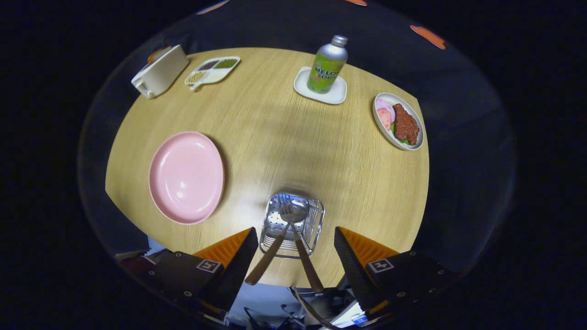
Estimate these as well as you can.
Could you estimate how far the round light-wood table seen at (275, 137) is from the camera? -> 11.9 in
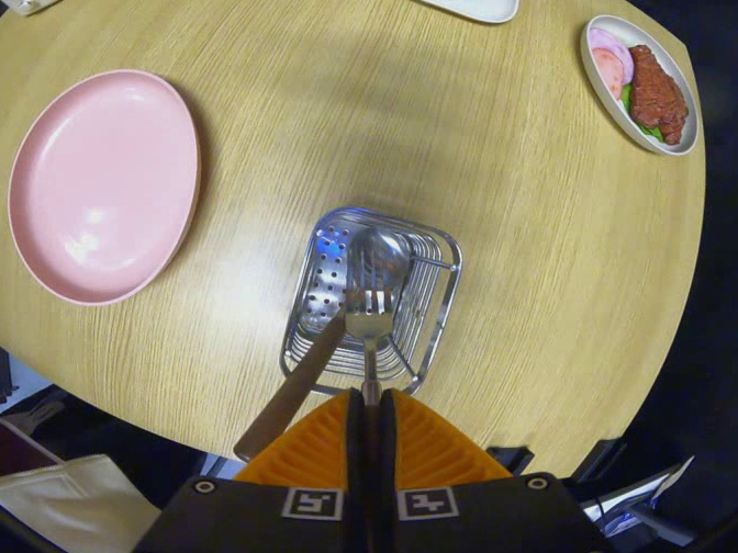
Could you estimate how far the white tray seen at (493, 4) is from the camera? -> 9.6 in
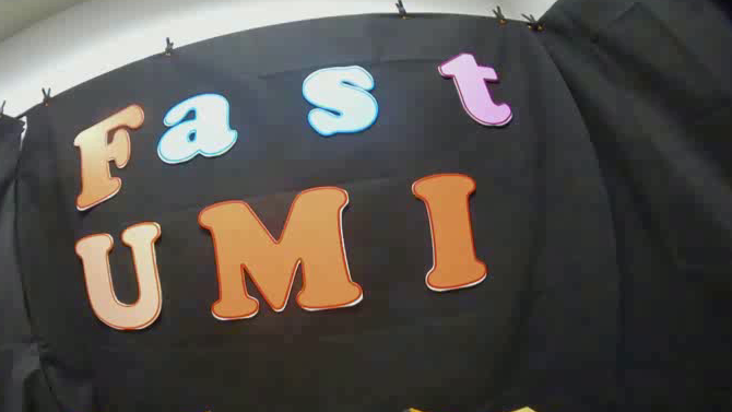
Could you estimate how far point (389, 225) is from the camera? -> 31.2 in
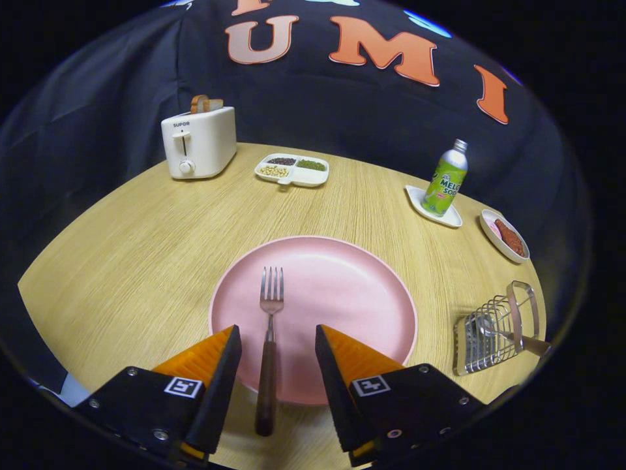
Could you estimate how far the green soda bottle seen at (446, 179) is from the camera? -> 13.9 in
